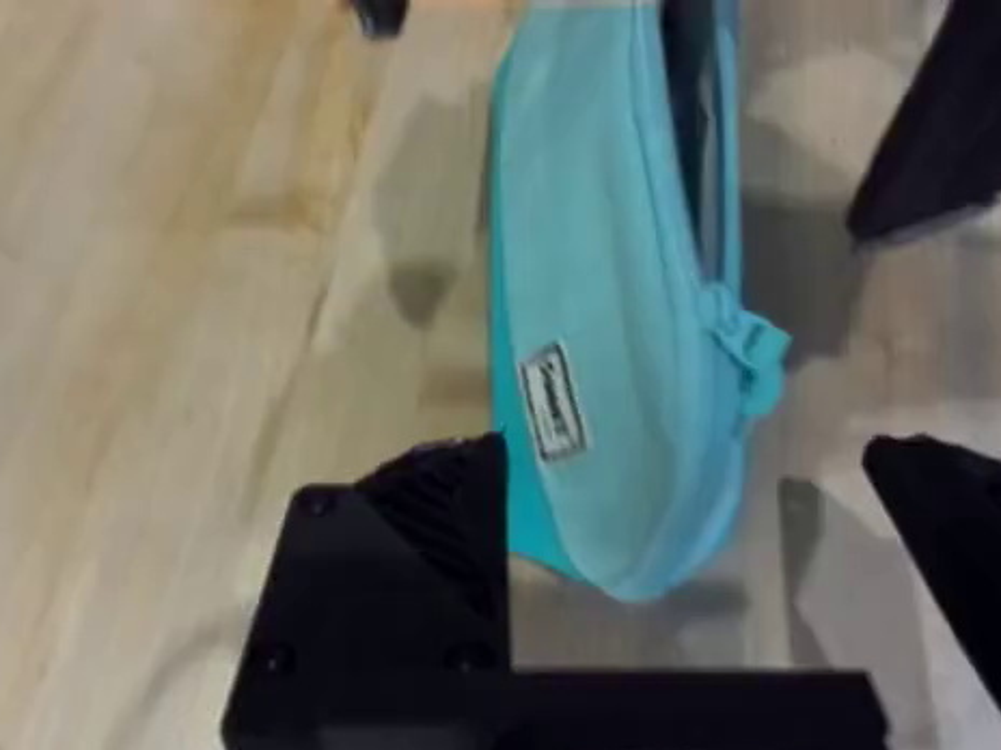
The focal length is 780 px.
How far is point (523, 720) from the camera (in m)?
0.09
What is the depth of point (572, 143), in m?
0.22
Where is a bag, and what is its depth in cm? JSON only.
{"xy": [635, 356], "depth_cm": 20.1}
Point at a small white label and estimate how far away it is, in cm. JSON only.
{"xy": [549, 386], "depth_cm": 22.8}
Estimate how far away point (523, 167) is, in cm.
25.0
